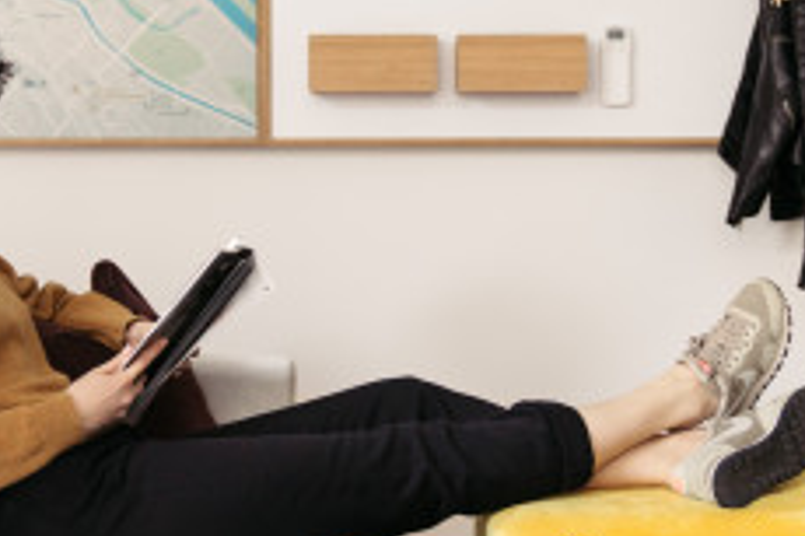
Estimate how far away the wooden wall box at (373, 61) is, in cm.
316.6
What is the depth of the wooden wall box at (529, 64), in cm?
316.4
